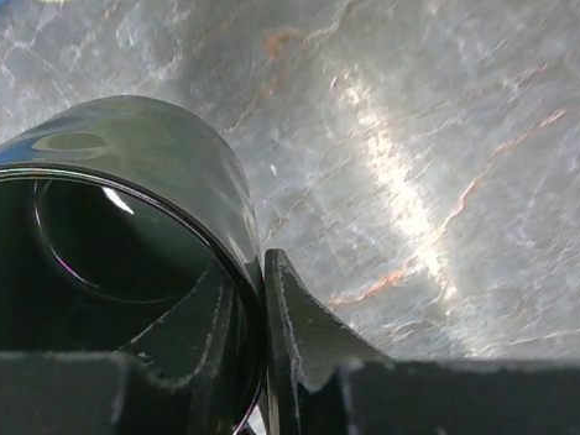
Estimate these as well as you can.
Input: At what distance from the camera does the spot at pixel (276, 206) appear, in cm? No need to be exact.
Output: It's about 30 centimetres away.
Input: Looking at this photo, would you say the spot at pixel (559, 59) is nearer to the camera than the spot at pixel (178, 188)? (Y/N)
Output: N
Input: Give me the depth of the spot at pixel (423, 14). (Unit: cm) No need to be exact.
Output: The spot at pixel (423, 14) sits about 27 centimetres away.
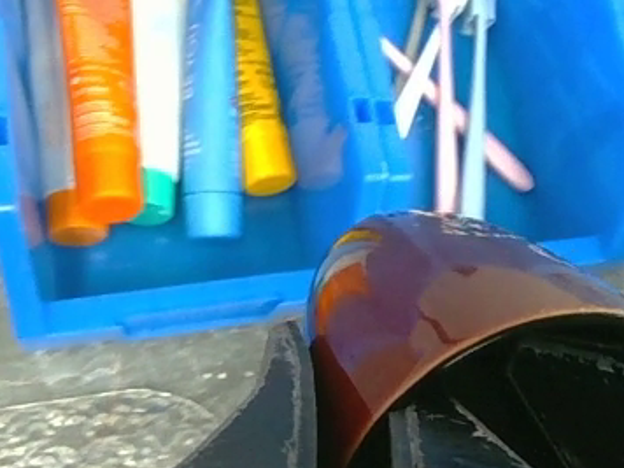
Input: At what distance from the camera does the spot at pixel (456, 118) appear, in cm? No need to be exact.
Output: It's about 45 centimetres away.
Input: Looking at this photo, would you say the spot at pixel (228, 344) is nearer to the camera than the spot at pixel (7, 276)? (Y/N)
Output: N
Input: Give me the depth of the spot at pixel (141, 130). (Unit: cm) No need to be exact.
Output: The spot at pixel (141, 130) sits about 38 centimetres away.
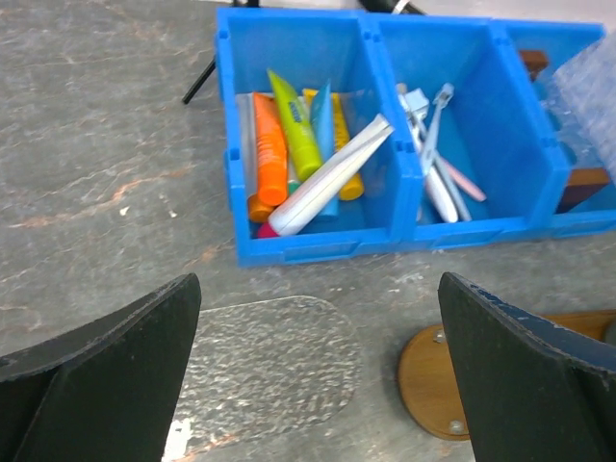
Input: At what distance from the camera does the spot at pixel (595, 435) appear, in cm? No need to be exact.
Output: It's about 6 centimetres away.
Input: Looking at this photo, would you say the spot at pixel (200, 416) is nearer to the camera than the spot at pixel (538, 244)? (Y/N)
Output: Y
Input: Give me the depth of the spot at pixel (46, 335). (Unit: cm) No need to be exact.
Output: The spot at pixel (46, 335) sits about 36 centimetres away.
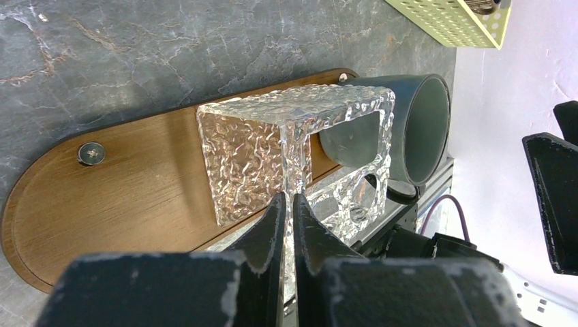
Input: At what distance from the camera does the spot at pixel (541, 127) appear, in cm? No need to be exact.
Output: It's about 54 centimetres away.
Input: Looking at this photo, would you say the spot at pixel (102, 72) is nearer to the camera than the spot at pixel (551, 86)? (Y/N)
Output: Y
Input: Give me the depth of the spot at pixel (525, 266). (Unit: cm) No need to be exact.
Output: The spot at pixel (525, 266) sits about 65 centimetres away.
